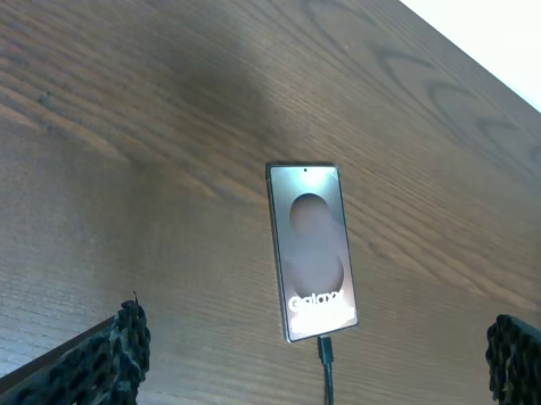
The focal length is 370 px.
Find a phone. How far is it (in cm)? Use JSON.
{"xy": [304, 187], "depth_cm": 36.0}
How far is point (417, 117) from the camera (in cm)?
47.6
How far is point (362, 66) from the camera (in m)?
0.44
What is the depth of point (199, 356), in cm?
29.3
